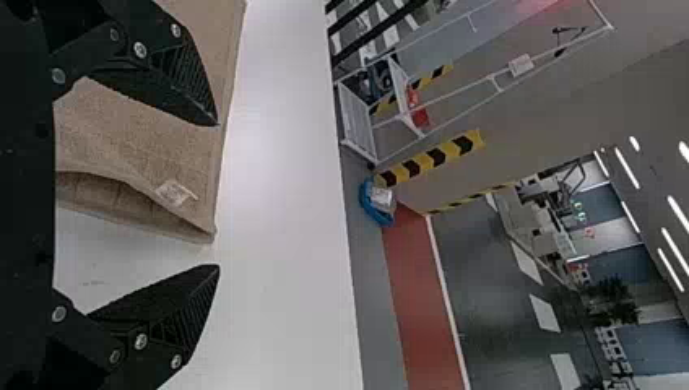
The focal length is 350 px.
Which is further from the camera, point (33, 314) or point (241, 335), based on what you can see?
point (241, 335)

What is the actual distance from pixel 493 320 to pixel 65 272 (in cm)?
416.1

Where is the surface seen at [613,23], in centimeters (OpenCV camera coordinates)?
(143.4, -92.5, 190.2)

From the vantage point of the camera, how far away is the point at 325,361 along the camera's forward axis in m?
0.408

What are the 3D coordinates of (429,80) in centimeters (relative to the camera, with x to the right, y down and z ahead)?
(59.2, -83.8, 260.7)

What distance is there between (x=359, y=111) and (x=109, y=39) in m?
2.629

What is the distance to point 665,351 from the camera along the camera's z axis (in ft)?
35.800

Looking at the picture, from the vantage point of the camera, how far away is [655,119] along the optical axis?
2.219 m

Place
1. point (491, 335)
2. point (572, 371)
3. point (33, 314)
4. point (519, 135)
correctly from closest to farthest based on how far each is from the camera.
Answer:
point (33, 314) → point (519, 135) → point (491, 335) → point (572, 371)

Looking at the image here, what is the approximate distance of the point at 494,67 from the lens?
2.302 m

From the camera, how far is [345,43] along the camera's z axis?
3.184 m

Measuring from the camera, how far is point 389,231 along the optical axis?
102.08 inches

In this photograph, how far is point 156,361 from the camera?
0.480ft

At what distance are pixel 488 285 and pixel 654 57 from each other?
2980 millimetres

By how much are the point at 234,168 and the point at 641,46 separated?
2.244 m

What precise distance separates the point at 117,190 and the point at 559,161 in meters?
2.845

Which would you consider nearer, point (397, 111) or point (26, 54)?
point (26, 54)

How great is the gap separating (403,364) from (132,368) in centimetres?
219.7

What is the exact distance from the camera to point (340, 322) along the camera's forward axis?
456 mm

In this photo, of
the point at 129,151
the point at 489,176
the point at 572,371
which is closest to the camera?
the point at 129,151

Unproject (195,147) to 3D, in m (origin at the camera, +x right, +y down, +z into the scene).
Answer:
(-0.157, -0.048, 0.360)

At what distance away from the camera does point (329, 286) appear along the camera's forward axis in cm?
46.6

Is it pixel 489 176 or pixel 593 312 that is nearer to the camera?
pixel 489 176
